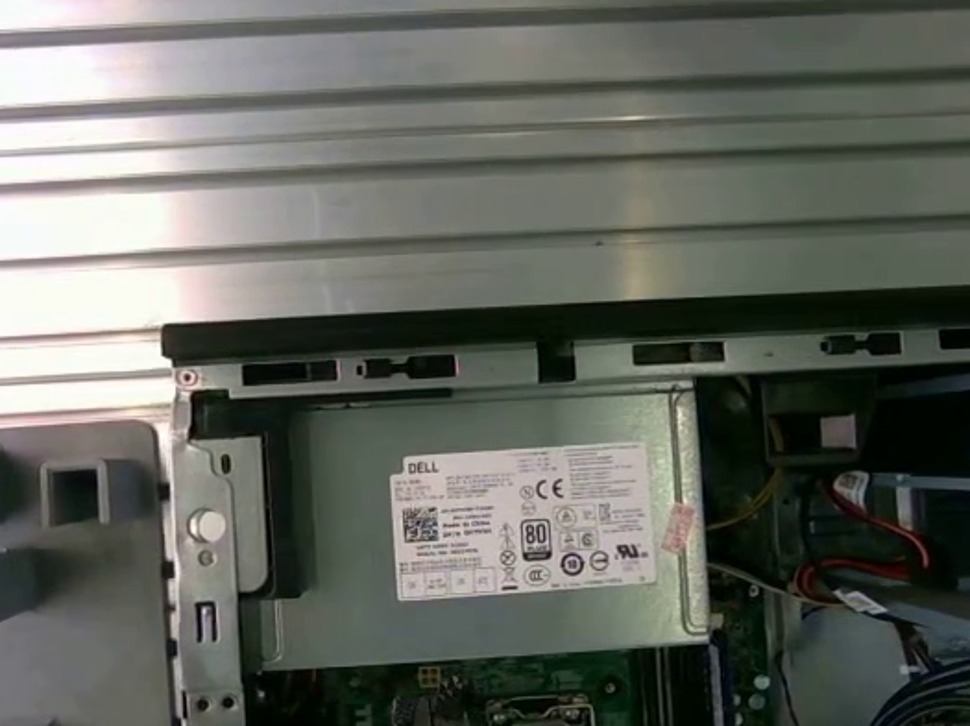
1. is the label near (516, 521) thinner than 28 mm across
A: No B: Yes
A
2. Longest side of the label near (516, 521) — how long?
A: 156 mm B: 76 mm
B
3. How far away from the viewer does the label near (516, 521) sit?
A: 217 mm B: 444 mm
A
